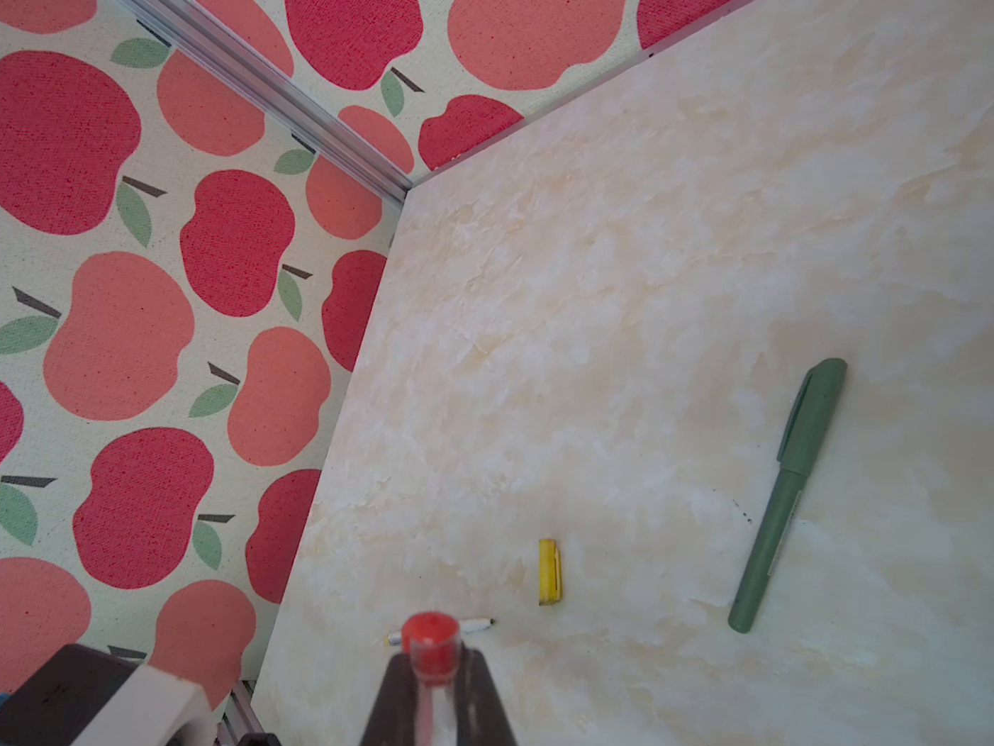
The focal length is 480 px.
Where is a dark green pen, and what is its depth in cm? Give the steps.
Pixel: (817, 400)
Opposite edges: (733, 629), (831, 358)
Size in pixels = √((831 − 733)² + (629 − 358)²) = 288 px
Real size ≈ 13.9 cm
Depth = focal length × real size / size in pixels = 480 × 13.9 / 288 = 23.2 cm
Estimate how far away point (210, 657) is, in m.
0.65
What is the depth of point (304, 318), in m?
0.71
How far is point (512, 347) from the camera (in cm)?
44.3
